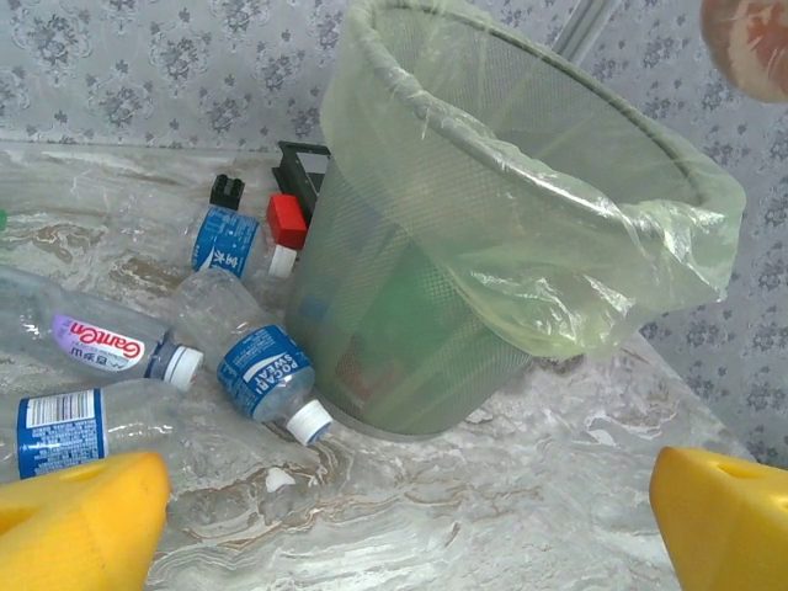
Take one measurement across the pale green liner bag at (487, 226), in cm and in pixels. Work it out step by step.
True span: about 25.6 cm
Edges: (319, 199), (731, 267)
Span in the image = sqrt((731 - 319)^2 + (267 - 199)^2) = 418 px
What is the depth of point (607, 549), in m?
0.44
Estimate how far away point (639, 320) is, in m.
0.27
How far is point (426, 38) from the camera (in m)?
0.38
